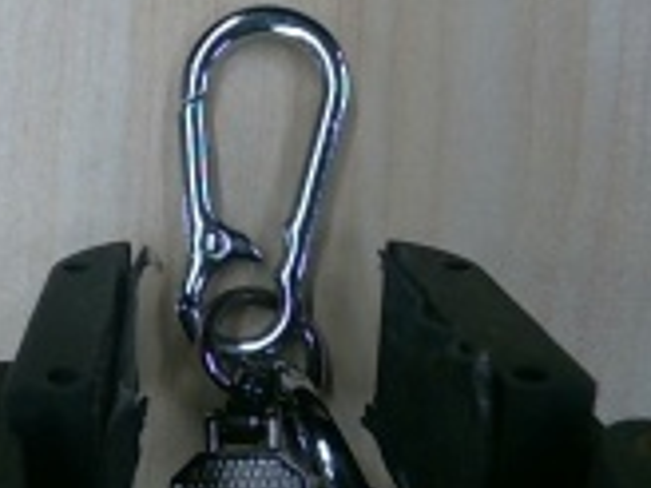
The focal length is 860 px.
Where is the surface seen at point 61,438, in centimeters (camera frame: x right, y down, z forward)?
(-2.1, 1.5, 6.6)

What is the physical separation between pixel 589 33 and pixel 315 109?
38mm

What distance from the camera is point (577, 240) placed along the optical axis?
119 millimetres

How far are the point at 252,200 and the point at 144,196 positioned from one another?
14mm

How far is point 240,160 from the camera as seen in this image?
0.114 metres

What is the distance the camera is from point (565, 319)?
119 millimetres

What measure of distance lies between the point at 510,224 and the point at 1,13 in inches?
2.88

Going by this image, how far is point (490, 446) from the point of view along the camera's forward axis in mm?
70

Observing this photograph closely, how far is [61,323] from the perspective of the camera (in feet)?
0.250

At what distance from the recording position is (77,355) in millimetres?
71

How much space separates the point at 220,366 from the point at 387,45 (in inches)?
1.99

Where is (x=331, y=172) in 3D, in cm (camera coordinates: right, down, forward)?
(0.0, -0.9, 11.5)

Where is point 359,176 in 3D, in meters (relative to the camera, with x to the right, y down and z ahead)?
(0.004, -0.009, 0.116)

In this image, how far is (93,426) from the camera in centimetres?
6.7

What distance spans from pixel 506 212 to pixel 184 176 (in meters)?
0.042

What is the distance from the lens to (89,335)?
2.93 inches

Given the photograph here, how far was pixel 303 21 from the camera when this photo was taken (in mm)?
112
